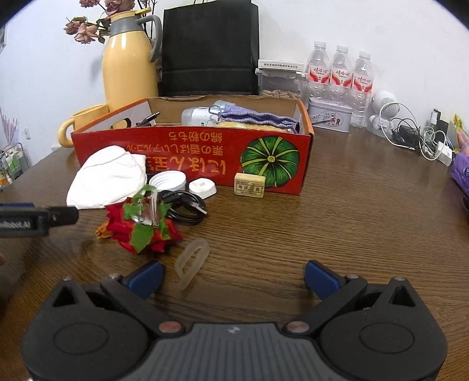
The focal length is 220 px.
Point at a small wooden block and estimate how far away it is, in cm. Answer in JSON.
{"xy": [249, 185], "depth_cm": 22.3}
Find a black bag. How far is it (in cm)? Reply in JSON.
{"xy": [210, 41], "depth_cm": 42.0}
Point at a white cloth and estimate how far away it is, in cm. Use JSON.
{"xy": [113, 173], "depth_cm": 22.3}
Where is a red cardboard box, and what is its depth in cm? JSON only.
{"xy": [212, 152], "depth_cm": 22.1}
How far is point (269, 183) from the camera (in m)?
0.230
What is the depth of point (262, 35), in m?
0.462
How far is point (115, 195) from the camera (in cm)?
21.5
